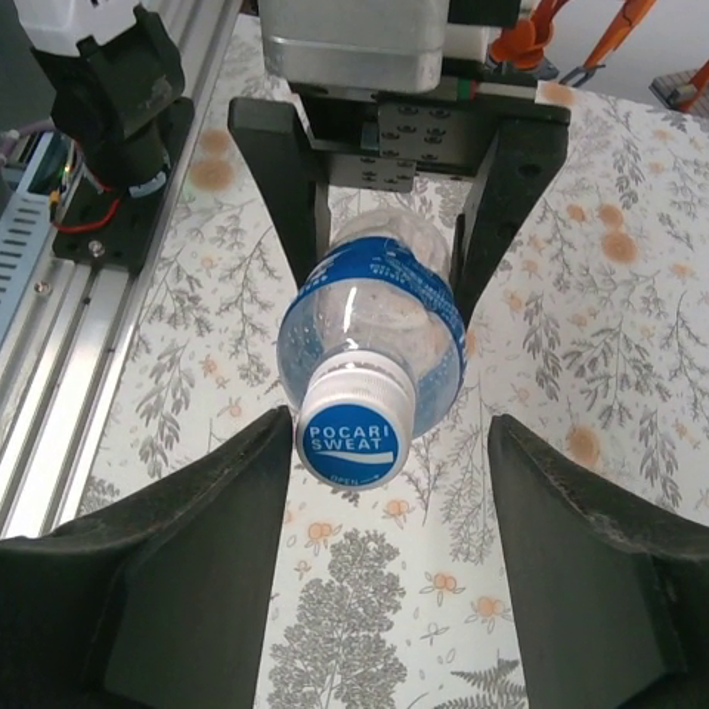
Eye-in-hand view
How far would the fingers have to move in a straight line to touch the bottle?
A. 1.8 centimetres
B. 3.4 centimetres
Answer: B. 3.4 centimetres
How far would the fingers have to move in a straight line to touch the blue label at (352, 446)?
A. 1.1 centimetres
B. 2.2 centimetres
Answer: A. 1.1 centimetres
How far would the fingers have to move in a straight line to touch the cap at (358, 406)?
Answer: 1.2 centimetres.
